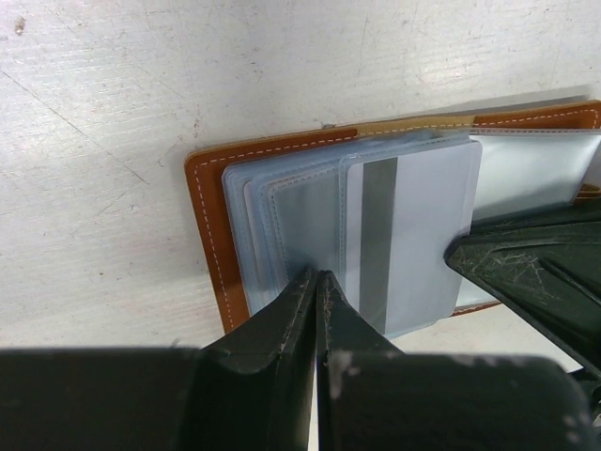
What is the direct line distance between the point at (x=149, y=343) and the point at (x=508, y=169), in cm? 15.9 cm
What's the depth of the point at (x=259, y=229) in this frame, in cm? 13.8 cm
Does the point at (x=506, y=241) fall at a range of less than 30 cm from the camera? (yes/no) yes
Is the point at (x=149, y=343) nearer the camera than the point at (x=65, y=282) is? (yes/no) no
